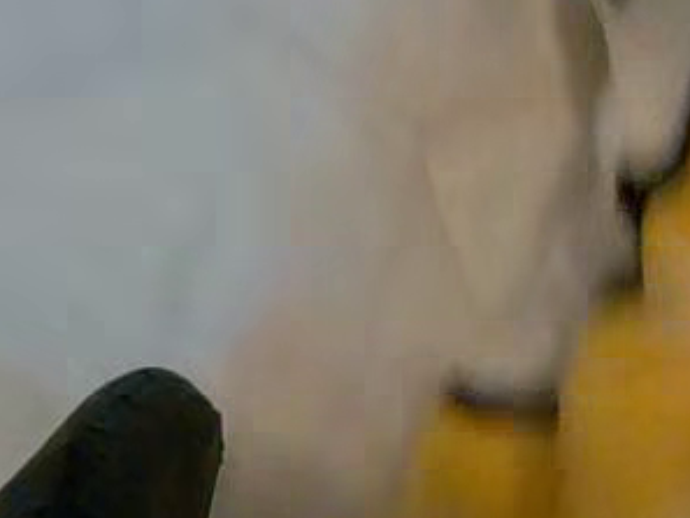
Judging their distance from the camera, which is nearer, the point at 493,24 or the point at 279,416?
the point at 279,416

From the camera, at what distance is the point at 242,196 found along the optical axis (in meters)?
0.127

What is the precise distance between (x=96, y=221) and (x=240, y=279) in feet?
0.062

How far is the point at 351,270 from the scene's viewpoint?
0.126m

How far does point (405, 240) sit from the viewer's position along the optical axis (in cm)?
13.0

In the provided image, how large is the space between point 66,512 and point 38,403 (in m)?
0.042

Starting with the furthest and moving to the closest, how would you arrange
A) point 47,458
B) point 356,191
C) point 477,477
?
1. point 356,191
2. point 477,477
3. point 47,458

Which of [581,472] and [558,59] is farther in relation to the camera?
[558,59]

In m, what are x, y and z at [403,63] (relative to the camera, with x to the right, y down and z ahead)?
(0.009, -0.028, 0.140)

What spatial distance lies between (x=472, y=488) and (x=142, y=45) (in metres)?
0.073

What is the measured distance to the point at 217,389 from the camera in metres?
0.117

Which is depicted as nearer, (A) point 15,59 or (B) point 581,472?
(B) point 581,472

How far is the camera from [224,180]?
0.128 m

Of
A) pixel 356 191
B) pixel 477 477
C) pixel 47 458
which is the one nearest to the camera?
pixel 47 458

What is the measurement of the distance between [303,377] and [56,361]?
0.095 feet

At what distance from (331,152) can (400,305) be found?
24mm

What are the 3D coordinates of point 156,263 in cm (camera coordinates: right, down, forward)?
(-2.3, 0.1, 12.1)

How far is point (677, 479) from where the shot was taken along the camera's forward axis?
3.60 inches

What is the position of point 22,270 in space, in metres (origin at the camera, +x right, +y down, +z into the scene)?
(-0.038, 0.002, 0.116)

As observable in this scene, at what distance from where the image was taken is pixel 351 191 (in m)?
0.131

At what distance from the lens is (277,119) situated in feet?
0.436

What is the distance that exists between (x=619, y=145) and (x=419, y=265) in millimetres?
33

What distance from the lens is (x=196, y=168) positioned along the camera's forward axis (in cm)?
12.7
